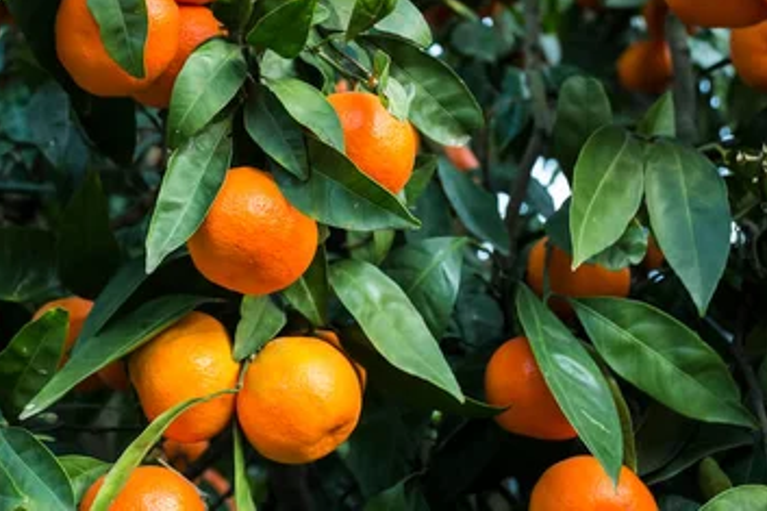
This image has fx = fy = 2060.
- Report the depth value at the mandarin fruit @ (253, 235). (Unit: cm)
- approx. 90.0cm
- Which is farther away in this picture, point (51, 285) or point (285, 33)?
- point (51, 285)
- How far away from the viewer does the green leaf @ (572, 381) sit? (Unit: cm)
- approx. 98.1cm
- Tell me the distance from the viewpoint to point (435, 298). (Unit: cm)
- approx. 102.8cm
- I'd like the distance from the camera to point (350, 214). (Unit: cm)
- approx. 91.3cm
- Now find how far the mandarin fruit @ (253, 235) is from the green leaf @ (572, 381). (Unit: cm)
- approx. 18.9cm
